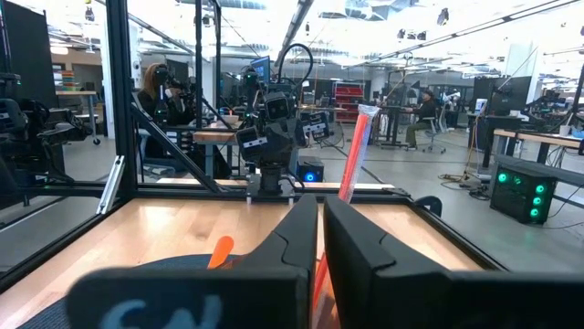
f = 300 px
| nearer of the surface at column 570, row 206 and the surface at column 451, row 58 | The surface at column 570, row 206 |
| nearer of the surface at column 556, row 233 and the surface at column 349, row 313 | The surface at column 349, row 313 |
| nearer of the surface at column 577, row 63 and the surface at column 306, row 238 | The surface at column 306, row 238 |
